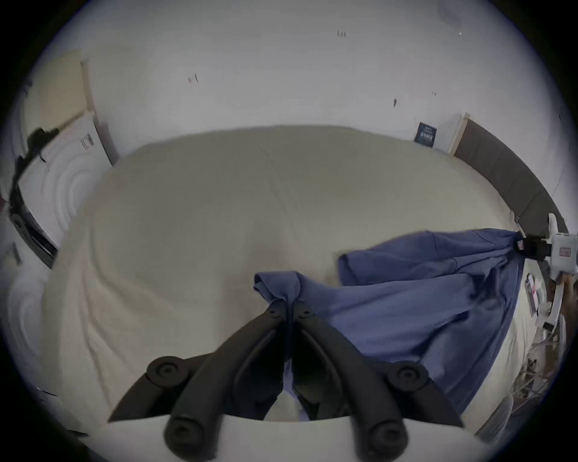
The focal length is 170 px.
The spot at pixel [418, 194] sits 363 mm from the camera.
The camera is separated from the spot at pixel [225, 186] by 349 mm.
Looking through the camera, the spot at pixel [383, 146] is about 571 mm away.
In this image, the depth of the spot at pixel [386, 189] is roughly 361 mm.
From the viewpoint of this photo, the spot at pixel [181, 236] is 262 mm away.
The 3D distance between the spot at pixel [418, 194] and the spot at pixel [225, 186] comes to 483 mm.
